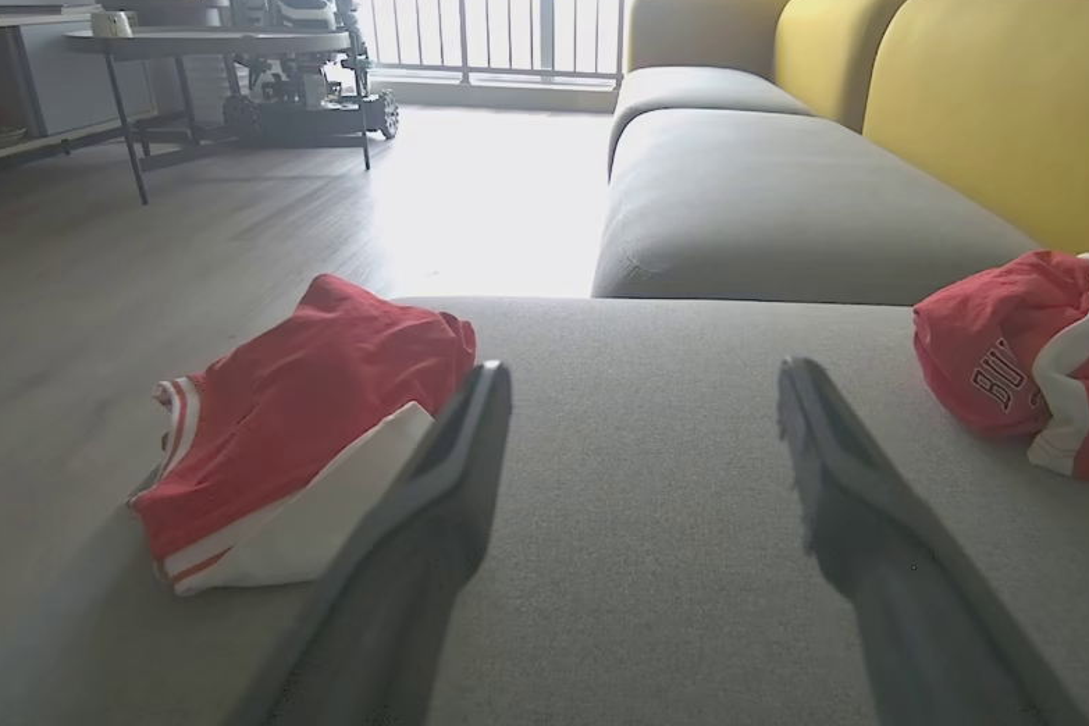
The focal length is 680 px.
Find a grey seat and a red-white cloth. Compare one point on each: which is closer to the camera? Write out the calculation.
Grey seat: at (790, 217), depth ≈ 83.5 cm
Red-white cloth: at (1081, 349), depth ≈ 34.4 cm
Depths: 34.4 < 83.5
Answer: red-white cloth
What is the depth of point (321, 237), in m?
1.772
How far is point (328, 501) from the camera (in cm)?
29.2
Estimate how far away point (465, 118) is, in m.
3.479
